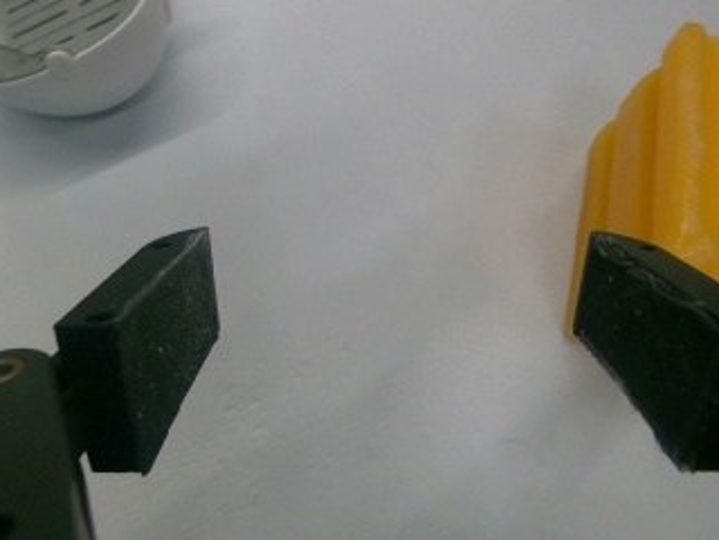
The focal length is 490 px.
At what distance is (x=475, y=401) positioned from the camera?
180 millimetres

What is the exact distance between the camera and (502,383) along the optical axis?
183mm

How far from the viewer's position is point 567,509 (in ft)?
0.544

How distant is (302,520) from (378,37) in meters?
0.231

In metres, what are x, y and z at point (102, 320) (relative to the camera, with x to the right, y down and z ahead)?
(-0.038, 0.007, 0.072)

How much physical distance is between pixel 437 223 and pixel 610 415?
0.101 metres

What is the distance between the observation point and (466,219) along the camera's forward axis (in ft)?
0.702

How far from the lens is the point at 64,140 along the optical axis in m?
0.219

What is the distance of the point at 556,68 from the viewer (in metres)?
0.257

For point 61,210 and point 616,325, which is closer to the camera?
point 616,325

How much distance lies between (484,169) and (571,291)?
0.068 m

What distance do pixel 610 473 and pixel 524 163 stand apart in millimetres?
136

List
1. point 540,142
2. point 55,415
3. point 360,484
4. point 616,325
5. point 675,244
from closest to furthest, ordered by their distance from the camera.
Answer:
point 55,415
point 616,325
point 675,244
point 360,484
point 540,142

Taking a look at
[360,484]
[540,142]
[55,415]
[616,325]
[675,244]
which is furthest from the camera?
[540,142]

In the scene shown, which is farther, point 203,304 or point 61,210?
point 61,210

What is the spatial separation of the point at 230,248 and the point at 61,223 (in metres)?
0.070

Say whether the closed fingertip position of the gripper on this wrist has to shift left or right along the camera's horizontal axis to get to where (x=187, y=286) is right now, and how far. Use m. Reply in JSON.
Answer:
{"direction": "left", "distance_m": 0.039}

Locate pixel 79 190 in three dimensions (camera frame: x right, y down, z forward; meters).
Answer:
(-0.119, -0.034, 0.209)

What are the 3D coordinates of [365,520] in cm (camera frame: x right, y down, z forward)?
(0.2, 8.4, 16.2)

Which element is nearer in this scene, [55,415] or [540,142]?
[55,415]

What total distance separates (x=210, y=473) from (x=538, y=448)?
0.379ft

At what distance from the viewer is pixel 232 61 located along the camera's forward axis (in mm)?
245

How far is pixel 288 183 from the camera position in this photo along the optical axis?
216 millimetres

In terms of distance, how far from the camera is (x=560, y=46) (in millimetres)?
264

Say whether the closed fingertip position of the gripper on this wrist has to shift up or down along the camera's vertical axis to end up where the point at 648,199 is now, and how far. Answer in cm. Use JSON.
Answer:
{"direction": "up", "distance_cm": 2.0}

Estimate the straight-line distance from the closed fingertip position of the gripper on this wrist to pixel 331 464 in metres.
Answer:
0.096

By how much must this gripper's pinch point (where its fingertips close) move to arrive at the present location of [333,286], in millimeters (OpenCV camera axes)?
(-17, 11, 90)
